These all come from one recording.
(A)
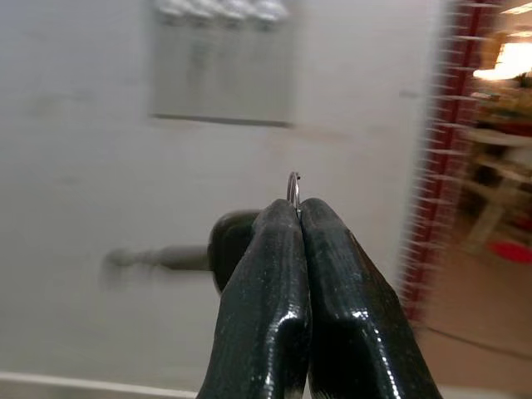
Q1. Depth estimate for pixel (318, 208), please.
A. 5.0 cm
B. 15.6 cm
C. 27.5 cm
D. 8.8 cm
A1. D

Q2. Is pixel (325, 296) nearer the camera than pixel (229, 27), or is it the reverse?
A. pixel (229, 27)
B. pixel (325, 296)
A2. B

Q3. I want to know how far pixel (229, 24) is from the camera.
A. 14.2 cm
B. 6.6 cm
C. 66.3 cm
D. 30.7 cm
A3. C

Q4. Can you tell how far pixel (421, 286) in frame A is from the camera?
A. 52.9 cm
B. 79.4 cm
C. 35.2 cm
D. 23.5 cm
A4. B

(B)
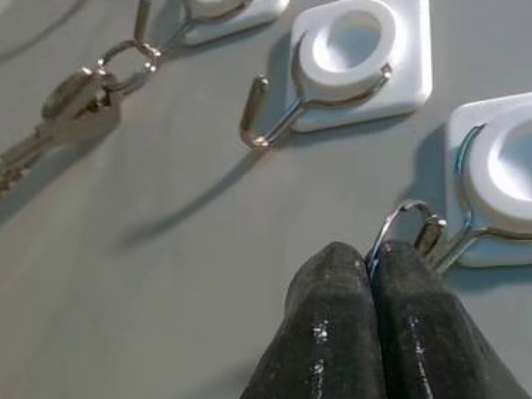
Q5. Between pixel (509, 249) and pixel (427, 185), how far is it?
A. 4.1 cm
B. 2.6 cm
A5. B

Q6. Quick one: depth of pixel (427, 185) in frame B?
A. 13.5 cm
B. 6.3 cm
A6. A

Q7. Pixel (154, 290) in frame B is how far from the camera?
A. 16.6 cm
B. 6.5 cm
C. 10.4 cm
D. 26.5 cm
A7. A

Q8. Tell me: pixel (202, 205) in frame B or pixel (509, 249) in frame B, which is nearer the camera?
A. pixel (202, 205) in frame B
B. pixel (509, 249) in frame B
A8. B

